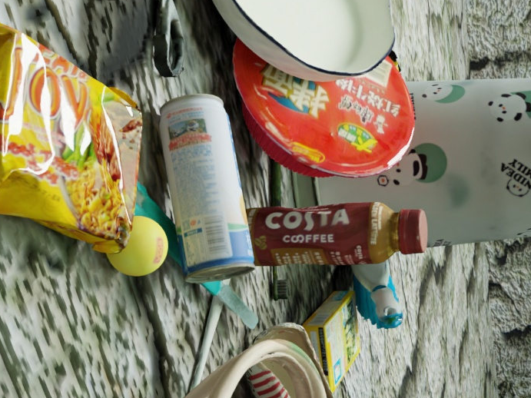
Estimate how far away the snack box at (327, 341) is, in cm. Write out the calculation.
Opposite edges: (352, 290), (332, 392)
Actual size across the line of sight: about 13.0 cm
Size in the image = sqrt((352 - 332)^2 + (392 - 290)^2) = 104 px
Focal length: about 710 px
Distance from the camera = focal length * actual size / size in the image = 710 * 13.0 / 104 = 88.8 cm
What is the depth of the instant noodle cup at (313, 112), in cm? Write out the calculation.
Opposite edges: (242, 108), (413, 108)
Actual size across the line of sight: about 16.8 cm
Size in the image = 413 - 242 = 171 px
Distance from the camera = focal length * actual size / size in the image = 710 * 16.8 / 171 = 69.8 cm
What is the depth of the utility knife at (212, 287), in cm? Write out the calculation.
Opposite edges: (136, 196), (252, 329)
Actual size across the line of sight: about 14.1 cm
Size in the image = sqrt((252 - 136)^2 + (329 - 196)^2) = 176 px
Distance from the camera = focal length * actual size / size in the image = 710 * 14.1 / 176 = 56.9 cm
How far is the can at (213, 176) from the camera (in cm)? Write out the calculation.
Opposite edges: (186, 95), (220, 280)
Actual size across the line of sight: about 14.2 cm
Size in the image = sqrt((220 - 186)^2 + (280 - 95)^2) = 188 px
Distance from the camera = focal length * actual size / size in the image = 710 * 14.2 / 188 = 53.6 cm
